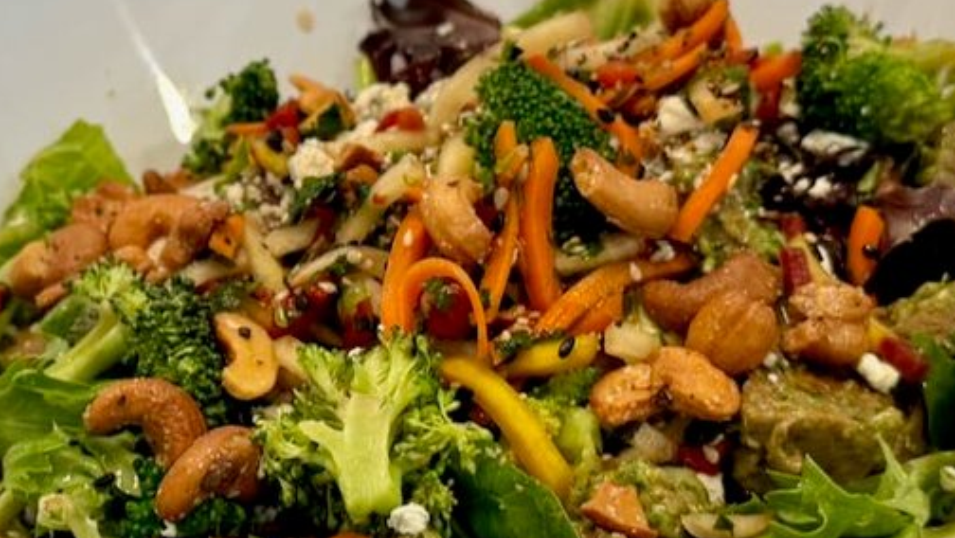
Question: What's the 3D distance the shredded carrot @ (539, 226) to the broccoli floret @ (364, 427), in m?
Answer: 0.047 metres.

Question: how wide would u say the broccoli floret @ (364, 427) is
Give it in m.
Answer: 0.026 metres.

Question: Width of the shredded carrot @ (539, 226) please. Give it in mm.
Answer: 4 millimetres.

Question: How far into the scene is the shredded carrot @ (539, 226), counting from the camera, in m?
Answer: 0.343 metres.

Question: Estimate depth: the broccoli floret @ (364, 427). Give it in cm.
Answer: 31.4 centimetres.

